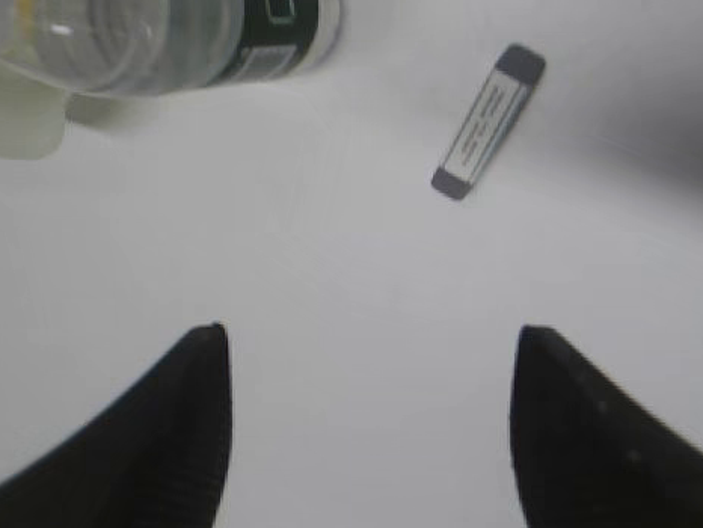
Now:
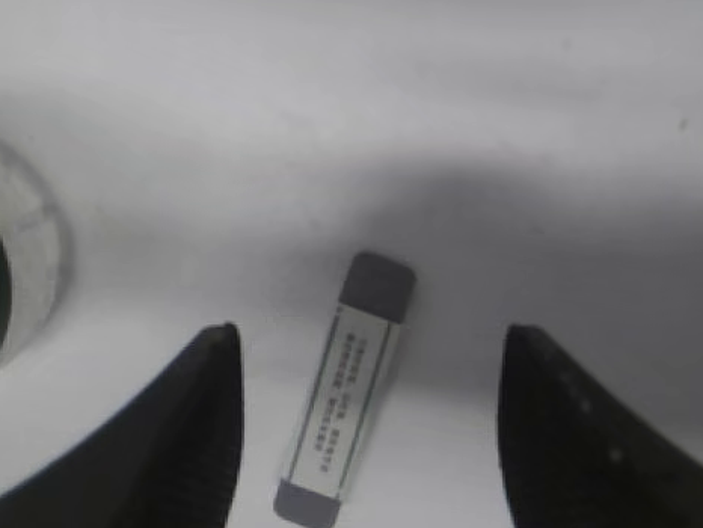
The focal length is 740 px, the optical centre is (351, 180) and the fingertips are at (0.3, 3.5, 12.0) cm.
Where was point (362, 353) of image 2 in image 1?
[500, 100]
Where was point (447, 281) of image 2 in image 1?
[562, 70]
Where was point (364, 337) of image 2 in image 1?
[503, 90]
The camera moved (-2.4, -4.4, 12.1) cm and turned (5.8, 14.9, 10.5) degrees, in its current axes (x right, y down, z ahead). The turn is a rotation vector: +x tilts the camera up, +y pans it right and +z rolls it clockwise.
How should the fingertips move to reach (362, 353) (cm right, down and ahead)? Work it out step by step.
Match in image 1: (500, 100)
Lens distortion: small
Without the rotation = (500, 100) rotated by (-5.8, -14.9, -10.5) degrees = (296, 168)
Parallax in y = 168 - 353 = -185 px
Pixels from centre = 168 - 180 = -12 px
Depth = (focal length * move down - pixels from centre * move ahead) / parallax = (740 * (-4.4) - (-12) * 12.1) / (-185) = (-3256 - (-145.2)) / (-185) = -3110.8 / (-185) = 16.8 cm
Right of the camera = (x - centre x) * depth / focal length = (362 - 351) * 16.8 / 740 = 0.2 cm
Down from the camera = (y - centre y) * depth / focal length = (353 - 180) * 16.8 / 740 = 3.9 cm
Offset = (right, down, depth) - fingertips = (0.2, 3.9, 16.8) - (0.3, 3.5, 12.0) = (-0.1, 0.4, 4.8) cm
Would closing now pinch that exact spot? no
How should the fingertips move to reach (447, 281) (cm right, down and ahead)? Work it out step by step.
Match in image 1: (562, 70)
Lens distortion: small
Without the rotation = (562, 70) rotated by (-5.8, -14.9, -10.5) degrees = (348, 131)
Parallax in y = 131 - 281 = -150 px
Pixels from centre = 131 - 180 = -49 px
Depth = (focal length * move down - pixels from centre * move ahead) / parallax = (740 * (-4.4) - (-49) * 12.1) / (-150) = (-3256 - (-592.9)) / (-150) = -2663.1 / (-150) = 17.8 cm
Right of the camera = (x - centre x) * depth / focal length = (447 - 351) * 17.8 / 740 = 2.3 cm
Down from the camera = (y - centre y) * depth / focal length = (281 - 180) * 17.8 / 740 = 2.4 cm
Offset = (right, down, depth) - fingertips = (2.3, 2.4, 17.8) - (0.3, 3.5, 12.0) = (2.0, -1.1, 5.8) cm
Would closing now pinch that exact spot? no
